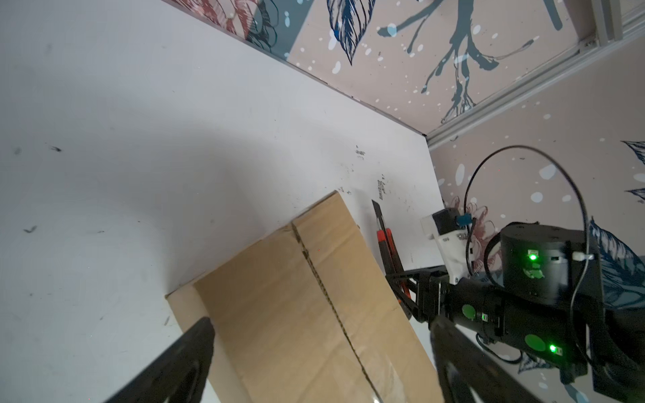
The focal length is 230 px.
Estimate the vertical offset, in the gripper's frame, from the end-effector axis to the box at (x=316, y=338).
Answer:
down 56 mm
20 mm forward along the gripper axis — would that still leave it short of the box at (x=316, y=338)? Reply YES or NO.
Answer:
YES
